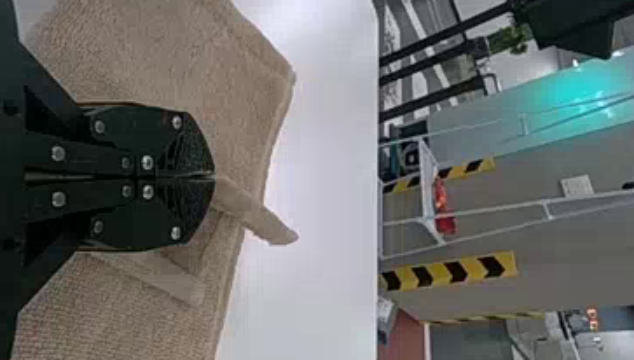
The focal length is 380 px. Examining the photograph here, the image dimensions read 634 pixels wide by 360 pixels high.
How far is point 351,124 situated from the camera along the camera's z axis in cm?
54.9

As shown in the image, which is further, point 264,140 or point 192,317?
point 264,140

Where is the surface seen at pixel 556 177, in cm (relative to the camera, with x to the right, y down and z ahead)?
(128.1, -1.4, 194.1)

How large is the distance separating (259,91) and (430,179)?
1.89m

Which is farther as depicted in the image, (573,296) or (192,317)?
(573,296)

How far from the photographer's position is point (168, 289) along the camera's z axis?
23.4 centimetres

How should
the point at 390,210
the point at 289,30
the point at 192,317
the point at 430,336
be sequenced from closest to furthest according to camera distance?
1. the point at 192,317
2. the point at 289,30
3. the point at 390,210
4. the point at 430,336

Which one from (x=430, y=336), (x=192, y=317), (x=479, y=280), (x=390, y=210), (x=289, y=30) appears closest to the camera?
(x=192, y=317)

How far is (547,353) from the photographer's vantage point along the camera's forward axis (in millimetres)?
6864

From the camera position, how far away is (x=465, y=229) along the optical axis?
2.07m

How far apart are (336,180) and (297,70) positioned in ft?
0.46

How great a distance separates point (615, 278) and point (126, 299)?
2300 mm

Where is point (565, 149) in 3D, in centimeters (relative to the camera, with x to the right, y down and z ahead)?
(136.5, -16.9, 199.0)

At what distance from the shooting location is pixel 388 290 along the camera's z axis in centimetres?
224.0

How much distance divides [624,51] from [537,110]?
724 mm

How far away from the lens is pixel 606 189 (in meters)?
1.76

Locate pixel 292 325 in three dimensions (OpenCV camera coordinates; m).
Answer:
(-0.021, 0.128, 0.336)

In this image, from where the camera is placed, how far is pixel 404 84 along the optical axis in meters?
4.02

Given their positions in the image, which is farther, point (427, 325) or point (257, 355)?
point (427, 325)

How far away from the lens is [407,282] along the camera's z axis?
7.076 feet

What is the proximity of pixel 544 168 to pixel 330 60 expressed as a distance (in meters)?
1.91

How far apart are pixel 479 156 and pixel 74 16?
2.35m

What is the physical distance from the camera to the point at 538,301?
213.9cm
